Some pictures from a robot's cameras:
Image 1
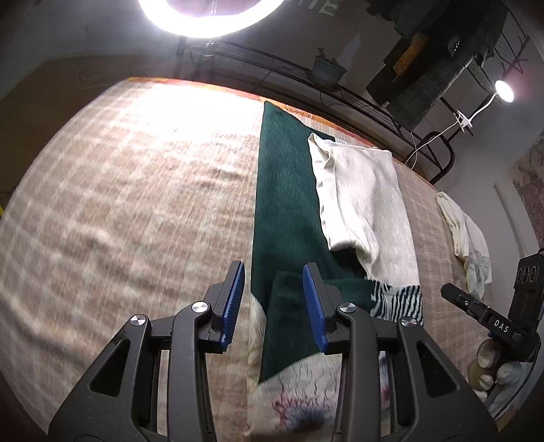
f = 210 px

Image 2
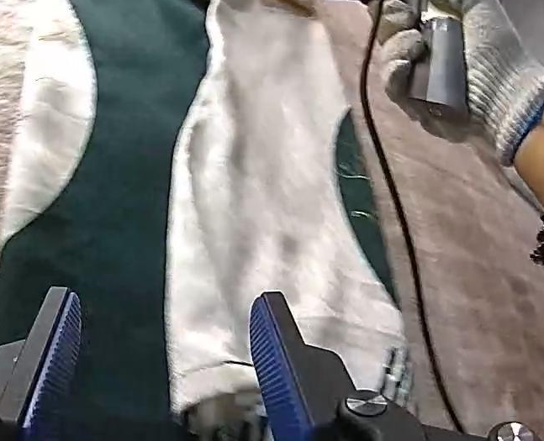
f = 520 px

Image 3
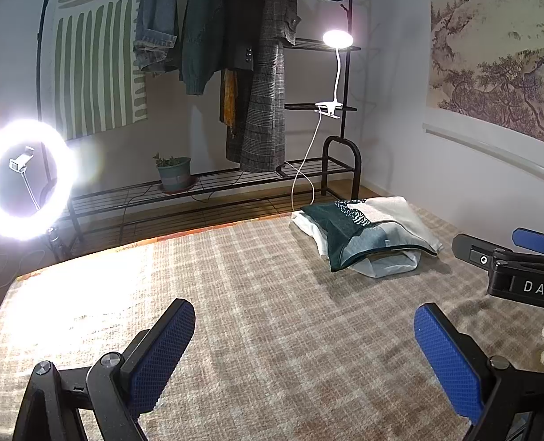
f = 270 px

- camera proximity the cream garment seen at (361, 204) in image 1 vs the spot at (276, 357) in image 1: The spot at (276, 357) in image 1.
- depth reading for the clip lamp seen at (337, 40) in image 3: 81.0 centimetres.
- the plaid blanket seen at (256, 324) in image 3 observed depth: 37.7 centimetres.
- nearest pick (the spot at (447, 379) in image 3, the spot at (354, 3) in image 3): The spot at (447, 379) in image 3.
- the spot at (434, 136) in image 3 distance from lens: 113.4 centimetres.
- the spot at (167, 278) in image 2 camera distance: 19.9 centimetres.
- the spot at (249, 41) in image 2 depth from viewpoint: 35.0 centimetres.
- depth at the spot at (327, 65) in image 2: 39.8 centimetres.
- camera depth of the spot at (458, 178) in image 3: 104.6 centimetres.
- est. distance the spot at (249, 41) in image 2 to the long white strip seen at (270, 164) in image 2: 11.7 centimetres.
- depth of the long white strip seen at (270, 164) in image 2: 28.1 centimetres.
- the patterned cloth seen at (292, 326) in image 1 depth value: 15.4 centimetres.
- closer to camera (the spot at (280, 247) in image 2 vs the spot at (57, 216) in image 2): The spot at (57, 216) in image 2.
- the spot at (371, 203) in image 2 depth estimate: 32.1 centimetres.
